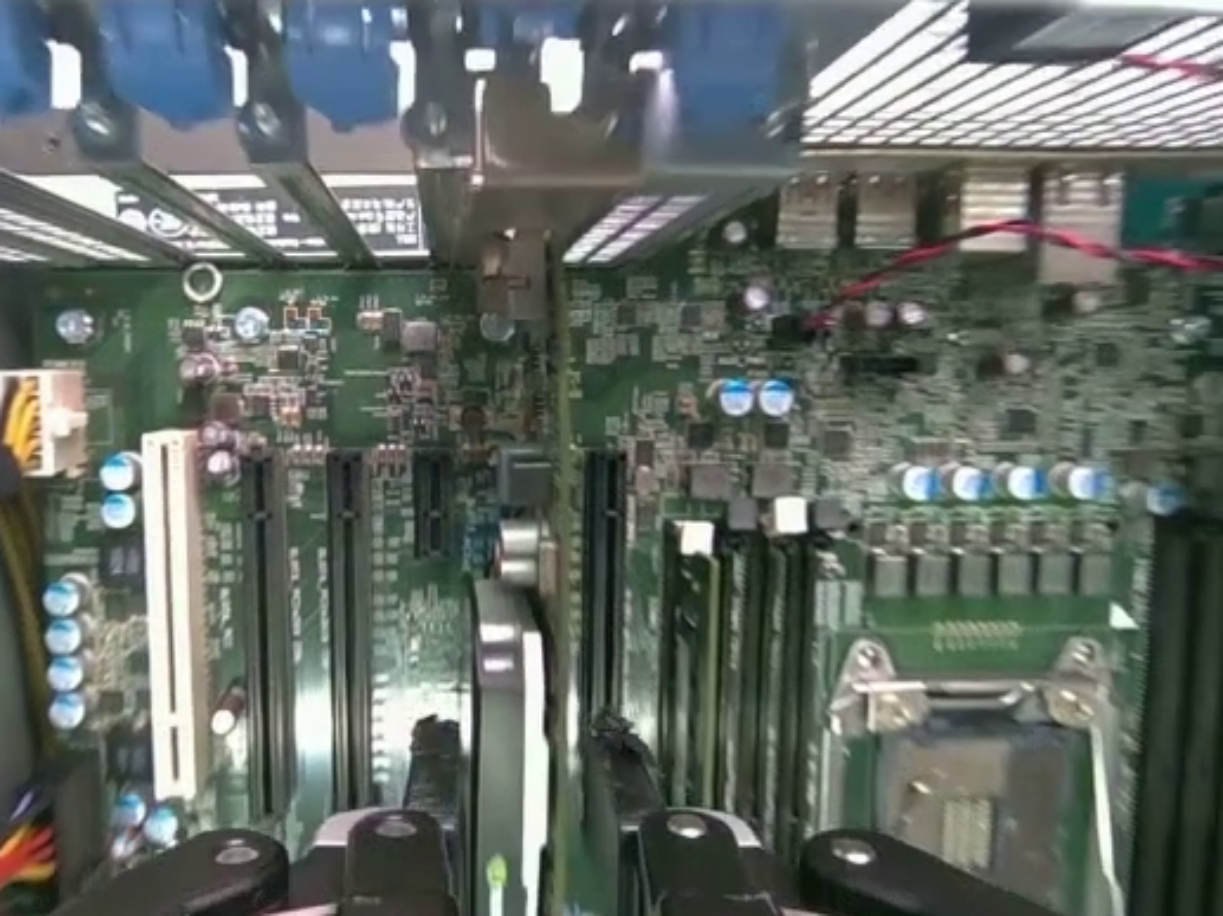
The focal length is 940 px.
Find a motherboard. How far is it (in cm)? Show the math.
Pixel: (826, 536)
Endpoints: (45, 497), (1149, 573)
Size in pixels = √((1149 − 45)² + (573 − 497)²) = 1107 px
Physical size ≈ 27.4 cm
Depth = focal length × physical size / size in pixels = 940 × 27.4 / 1107 = 23.3 cm
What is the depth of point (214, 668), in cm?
22.7
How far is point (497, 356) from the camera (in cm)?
22.3
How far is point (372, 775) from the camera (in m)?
0.230
